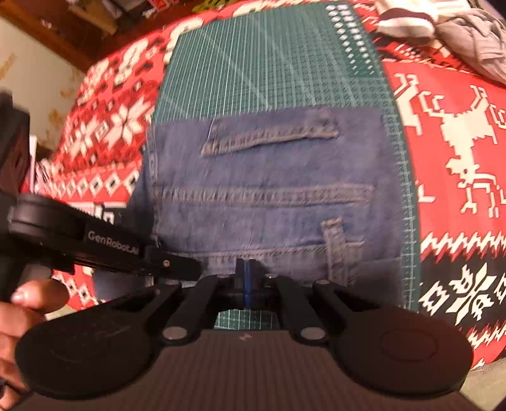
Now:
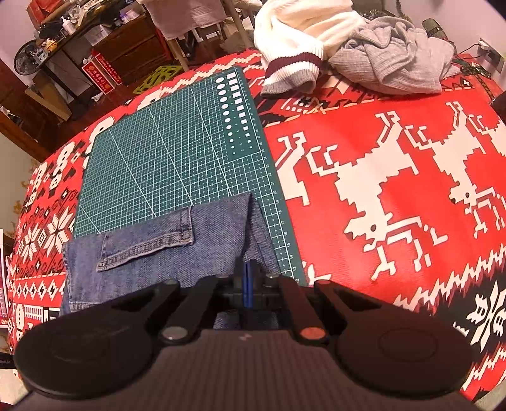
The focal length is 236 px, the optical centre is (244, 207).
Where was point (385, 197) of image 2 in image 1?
[475, 151]
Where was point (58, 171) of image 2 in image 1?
[127, 67]
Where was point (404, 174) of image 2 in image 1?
[487, 140]
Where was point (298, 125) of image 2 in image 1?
[411, 68]
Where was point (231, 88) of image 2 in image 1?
[344, 19]
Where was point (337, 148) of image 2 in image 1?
[443, 99]
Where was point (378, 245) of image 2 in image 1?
[467, 186]
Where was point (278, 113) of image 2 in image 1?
[392, 52]
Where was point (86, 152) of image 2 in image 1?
[167, 48]
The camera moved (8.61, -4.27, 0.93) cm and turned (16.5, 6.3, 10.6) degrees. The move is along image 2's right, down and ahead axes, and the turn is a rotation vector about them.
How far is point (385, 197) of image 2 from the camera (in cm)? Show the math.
In image 1: (475, 151)
Lens distortion: too large to triangulate
Depth ≈ 17.7 cm
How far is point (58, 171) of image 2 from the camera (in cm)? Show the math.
In image 1: (127, 67)
Lens distortion: too large to triangulate
Depth ≈ 39.1 cm
